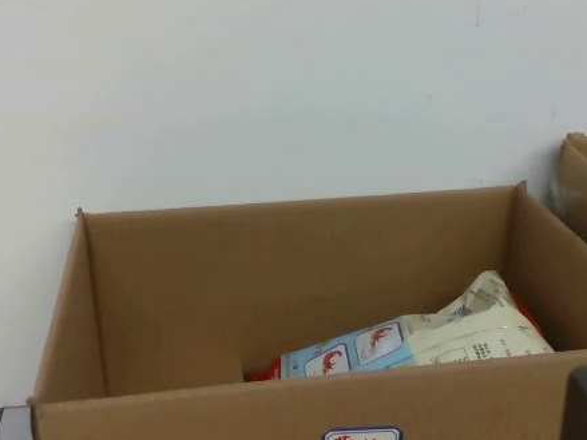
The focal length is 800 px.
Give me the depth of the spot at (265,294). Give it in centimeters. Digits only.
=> 56.8
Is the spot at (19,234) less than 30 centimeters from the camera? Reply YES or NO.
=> NO
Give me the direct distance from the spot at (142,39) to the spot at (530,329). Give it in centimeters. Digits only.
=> 29.3
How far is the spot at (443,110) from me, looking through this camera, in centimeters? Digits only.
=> 55.3
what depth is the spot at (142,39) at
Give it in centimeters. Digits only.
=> 50.3
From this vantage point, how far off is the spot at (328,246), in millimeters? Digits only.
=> 561
